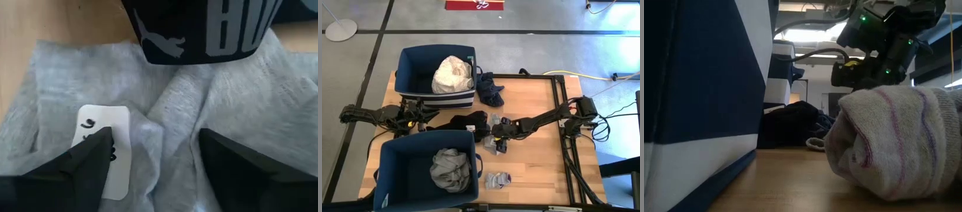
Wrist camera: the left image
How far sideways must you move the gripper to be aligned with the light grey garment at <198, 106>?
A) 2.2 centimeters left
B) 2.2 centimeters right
B)
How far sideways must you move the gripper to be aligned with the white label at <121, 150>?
2.0 centimeters left
